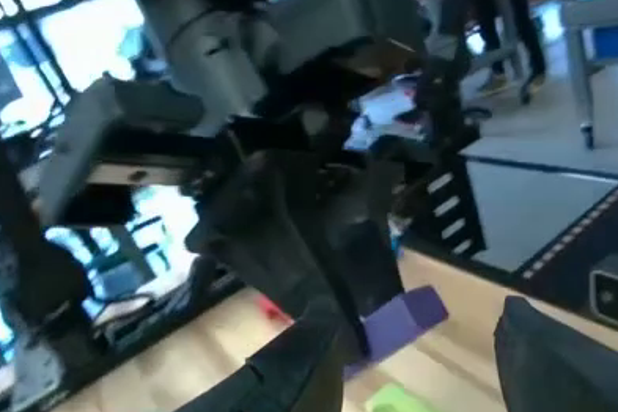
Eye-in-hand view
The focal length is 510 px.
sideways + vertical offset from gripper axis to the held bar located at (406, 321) Shift 0.002 meters to the right and 0.038 meters down.
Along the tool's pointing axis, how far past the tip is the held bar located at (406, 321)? About 0.069 meters along the axis.
